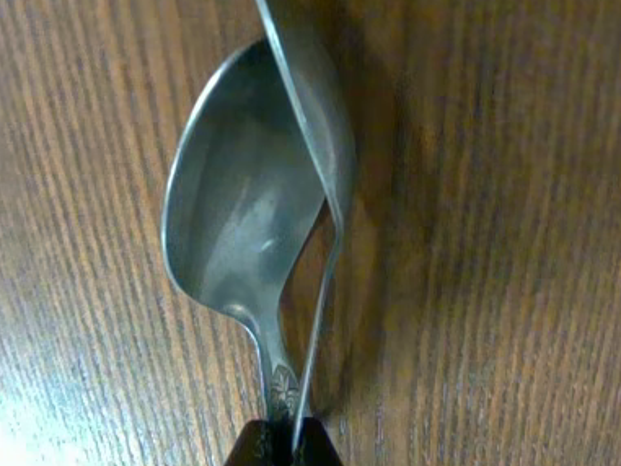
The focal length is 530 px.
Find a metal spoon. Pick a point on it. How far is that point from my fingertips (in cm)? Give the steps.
Where the fingertips would meet: pixel (283, 448), depth ≈ 9.5 cm
Metal spoon: pixel (245, 193), depth ≈ 8.5 cm
Ahead = object depth - fingertip depth = 8.5 - 9.5 = -1.0 cm
Right of the fingertips ≈ -0.6 cm
Down from the fingertips ≈ -4.5 cm
Distance = √(ahead² + right² + down²) = √((-1.0)² + (-0.6)² + (-4.5)²) = 4.6 cm
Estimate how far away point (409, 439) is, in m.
0.107
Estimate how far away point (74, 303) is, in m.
0.090
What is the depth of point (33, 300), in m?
0.089
